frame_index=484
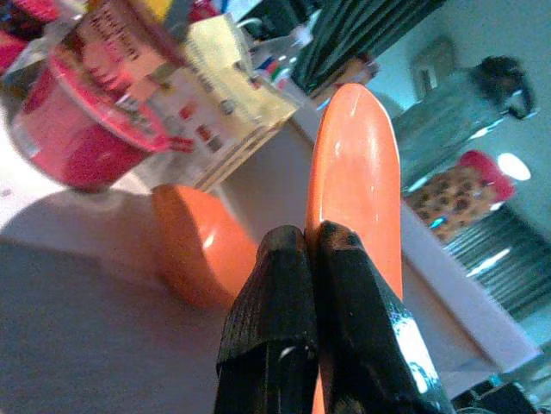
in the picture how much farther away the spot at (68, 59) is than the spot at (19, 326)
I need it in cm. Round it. 11 cm
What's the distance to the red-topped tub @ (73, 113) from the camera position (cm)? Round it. 30 cm
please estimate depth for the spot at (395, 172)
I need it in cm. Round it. 22 cm
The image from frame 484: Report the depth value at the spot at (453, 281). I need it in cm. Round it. 36 cm
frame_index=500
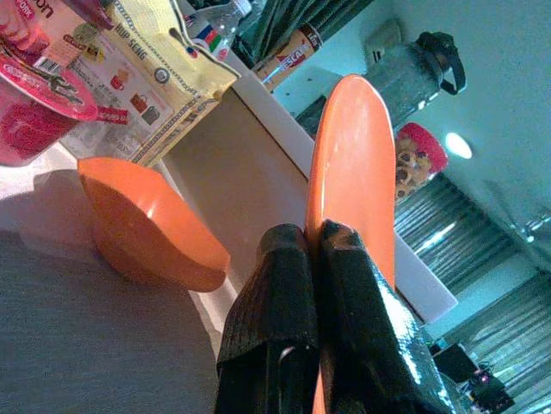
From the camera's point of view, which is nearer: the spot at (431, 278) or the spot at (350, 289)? the spot at (350, 289)
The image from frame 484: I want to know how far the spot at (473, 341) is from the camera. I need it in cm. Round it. 36 cm
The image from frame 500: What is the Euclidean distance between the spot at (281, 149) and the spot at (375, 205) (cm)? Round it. 28 cm
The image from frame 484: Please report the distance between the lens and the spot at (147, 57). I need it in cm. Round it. 32 cm
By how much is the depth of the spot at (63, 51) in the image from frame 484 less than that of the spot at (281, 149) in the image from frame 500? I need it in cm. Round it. 15 cm
